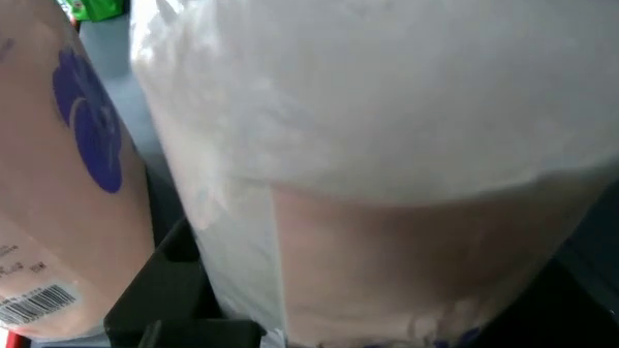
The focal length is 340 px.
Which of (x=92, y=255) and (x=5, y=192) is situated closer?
(x=5, y=192)

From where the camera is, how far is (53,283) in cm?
15.8

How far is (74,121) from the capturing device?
0.168 metres

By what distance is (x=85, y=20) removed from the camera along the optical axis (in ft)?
1.474

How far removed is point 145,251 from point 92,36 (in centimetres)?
34.9

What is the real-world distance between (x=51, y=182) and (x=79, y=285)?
0.058 metres

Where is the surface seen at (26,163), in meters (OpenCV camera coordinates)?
(-0.109, -0.004, 0.130)

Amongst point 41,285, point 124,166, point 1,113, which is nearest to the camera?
point 1,113

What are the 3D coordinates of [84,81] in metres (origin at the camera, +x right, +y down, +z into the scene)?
(-0.127, -0.052, 0.191)

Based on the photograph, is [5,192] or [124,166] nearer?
[5,192]

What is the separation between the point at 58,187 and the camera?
14.6 cm

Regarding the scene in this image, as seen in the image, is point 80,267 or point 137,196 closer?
point 80,267

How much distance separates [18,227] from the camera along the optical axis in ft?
0.435

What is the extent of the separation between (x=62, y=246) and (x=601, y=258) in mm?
254

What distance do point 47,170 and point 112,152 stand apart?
6.4 centimetres

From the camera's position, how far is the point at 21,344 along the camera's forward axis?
188mm

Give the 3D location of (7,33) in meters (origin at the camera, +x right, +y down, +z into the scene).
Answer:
(-0.118, -0.055, 0.133)

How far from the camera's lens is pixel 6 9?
0.449 feet

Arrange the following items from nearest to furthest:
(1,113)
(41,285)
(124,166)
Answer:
(1,113)
(41,285)
(124,166)

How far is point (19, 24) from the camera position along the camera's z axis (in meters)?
0.142

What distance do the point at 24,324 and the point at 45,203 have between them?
0.075 meters

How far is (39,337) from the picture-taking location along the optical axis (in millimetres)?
180
